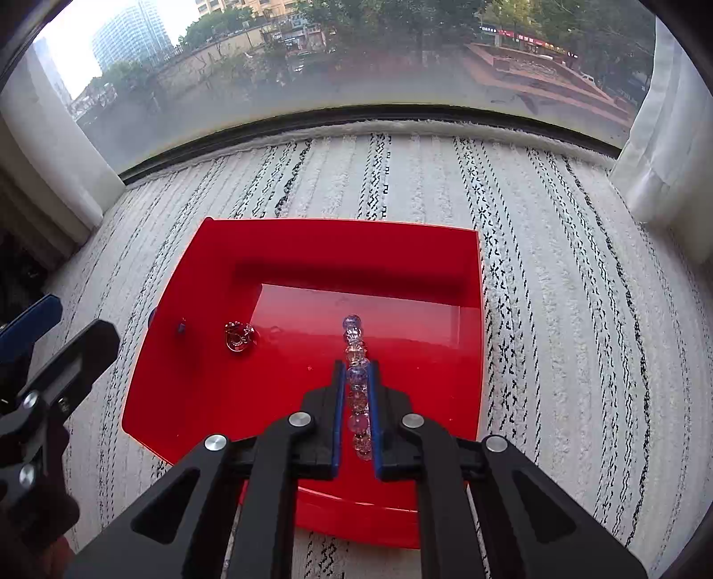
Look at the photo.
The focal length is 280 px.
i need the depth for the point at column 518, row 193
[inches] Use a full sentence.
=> Seen from the camera, the point at column 518, row 193 lies at a depth of 9.4 inches.
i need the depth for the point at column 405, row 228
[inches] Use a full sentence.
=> Seen from the camera, the point at column 405, row 228 lies at a depth of 6.6 inches.
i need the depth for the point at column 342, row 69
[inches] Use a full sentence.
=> Seen from the camera, the point at column 342, row 69 lies at a depth of 10.7 inches.
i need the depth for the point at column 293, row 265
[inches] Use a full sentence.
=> Seen from the camera, the point at column 293, row 265 lies at a depth of 8.7 inches.
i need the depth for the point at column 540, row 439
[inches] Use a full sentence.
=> Seen from the camera, the point at column 540, row 439 lies at a depth of 5.3 inches.
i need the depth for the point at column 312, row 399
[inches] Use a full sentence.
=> Seen from the camera, the point at column 312, row 399 lies at a depth of 3.7 inches.
